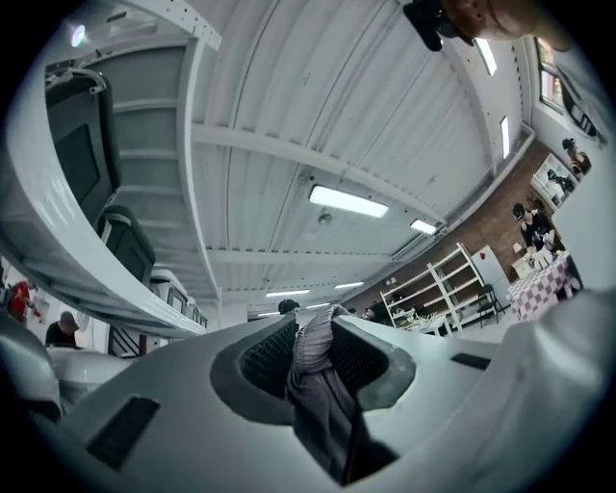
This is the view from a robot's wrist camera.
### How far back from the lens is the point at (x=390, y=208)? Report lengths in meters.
The depth is 2.489 meters.

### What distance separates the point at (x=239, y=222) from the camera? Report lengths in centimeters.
About 204.4 centimeters.

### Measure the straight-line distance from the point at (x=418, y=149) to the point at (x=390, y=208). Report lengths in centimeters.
My estimate is 115.1 centimeters.

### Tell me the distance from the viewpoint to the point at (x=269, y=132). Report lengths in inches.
Roughly 46.2 inches from the viewpoint.

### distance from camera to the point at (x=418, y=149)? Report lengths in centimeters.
The point at (x=418, y=149) sits about 154.3 centimeters away.

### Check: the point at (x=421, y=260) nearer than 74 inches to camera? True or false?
False.

